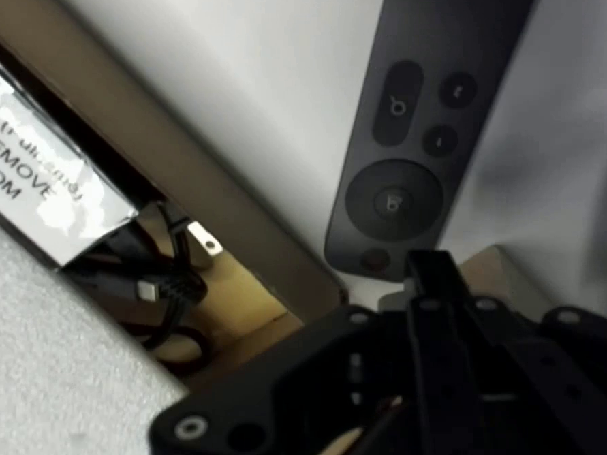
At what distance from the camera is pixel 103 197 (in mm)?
176

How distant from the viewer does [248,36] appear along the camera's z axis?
17.9 centimetres

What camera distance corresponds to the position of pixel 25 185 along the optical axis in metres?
0.174

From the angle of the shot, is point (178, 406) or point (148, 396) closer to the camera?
point (178, 406)

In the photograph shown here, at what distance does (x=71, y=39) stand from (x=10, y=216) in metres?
0.064

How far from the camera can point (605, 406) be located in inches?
3.20

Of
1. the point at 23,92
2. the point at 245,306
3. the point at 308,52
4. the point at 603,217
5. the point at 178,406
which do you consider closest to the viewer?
the point at 178,406

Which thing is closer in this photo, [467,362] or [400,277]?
[467,362]

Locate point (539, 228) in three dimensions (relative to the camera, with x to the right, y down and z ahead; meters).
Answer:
(0.103, 0.000, 0.211)

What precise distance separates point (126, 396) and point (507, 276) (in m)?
0.159

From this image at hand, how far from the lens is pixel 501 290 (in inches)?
7.05

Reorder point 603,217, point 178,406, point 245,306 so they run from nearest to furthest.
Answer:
point 178,406, point 603,217, point 245,306

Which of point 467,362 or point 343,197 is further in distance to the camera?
point 343,197

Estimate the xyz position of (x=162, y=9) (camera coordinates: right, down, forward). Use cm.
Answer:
(-4.9, -7.5, 17.7)

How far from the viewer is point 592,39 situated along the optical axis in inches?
6.55

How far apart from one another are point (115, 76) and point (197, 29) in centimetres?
3.3

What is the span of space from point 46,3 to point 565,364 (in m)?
0.185

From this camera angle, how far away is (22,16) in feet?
0.514

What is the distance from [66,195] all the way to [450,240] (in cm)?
15.3

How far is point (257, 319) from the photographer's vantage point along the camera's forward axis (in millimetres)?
246

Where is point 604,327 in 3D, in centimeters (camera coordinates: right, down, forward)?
(7.0, 2.3, 11.2)

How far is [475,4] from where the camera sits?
158mm
